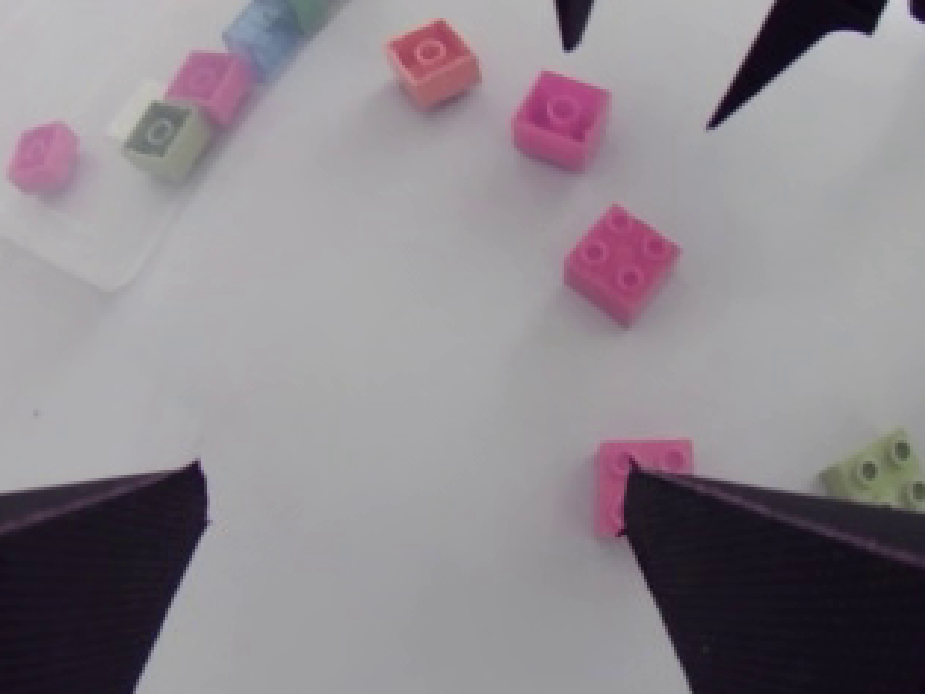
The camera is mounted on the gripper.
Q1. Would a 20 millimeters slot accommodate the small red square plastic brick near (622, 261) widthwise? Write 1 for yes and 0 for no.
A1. 0

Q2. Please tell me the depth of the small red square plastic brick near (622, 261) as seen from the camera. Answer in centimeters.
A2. Roughly 23.1 centimeters.

